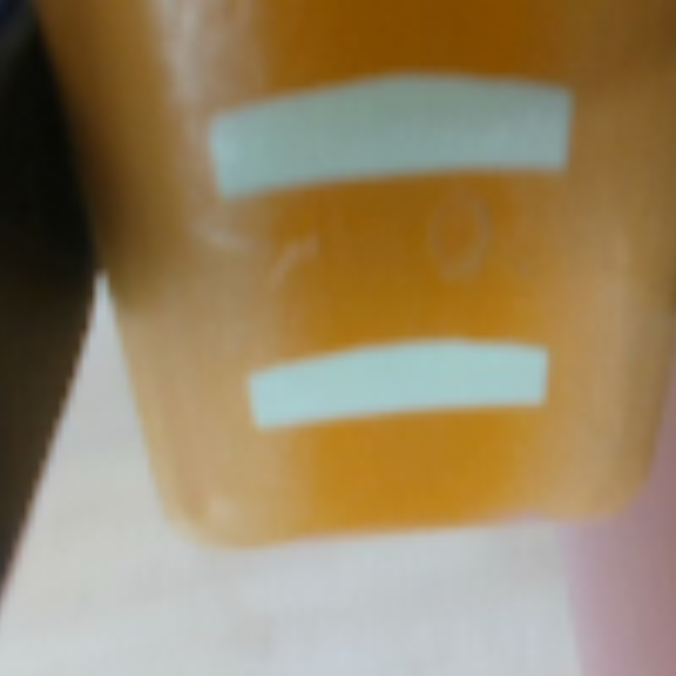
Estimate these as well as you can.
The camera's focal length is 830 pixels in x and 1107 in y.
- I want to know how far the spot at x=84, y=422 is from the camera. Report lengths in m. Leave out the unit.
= 0.183
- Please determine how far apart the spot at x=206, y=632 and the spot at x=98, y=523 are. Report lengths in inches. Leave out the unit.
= 1.7
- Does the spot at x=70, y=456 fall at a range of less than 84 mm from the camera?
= no
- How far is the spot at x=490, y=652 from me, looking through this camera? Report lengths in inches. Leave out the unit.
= 9.5
